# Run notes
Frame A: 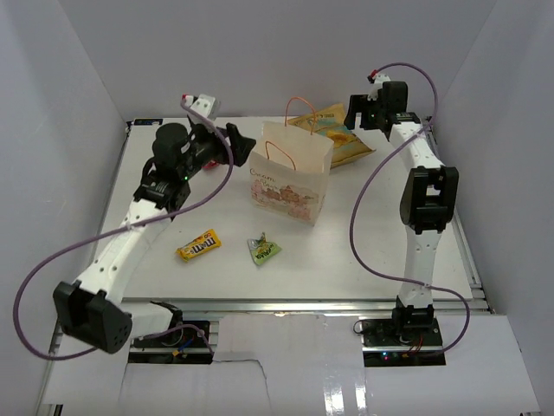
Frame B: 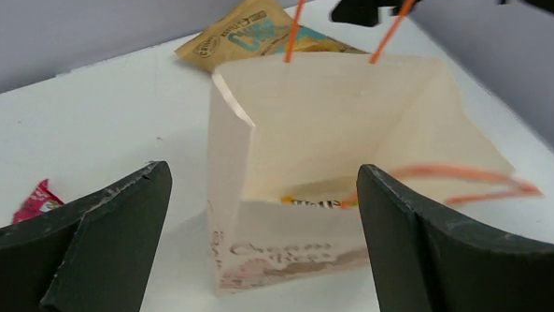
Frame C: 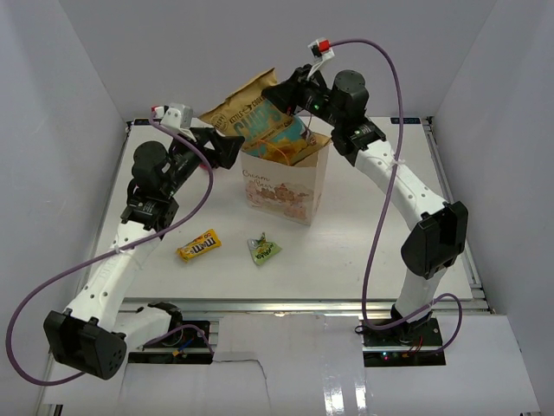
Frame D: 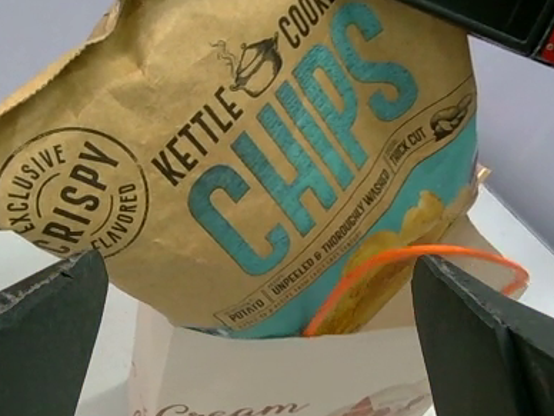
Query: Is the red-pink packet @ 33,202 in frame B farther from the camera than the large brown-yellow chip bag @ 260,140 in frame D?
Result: yes
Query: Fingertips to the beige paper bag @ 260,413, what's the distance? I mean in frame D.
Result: about 20.3 centimeters
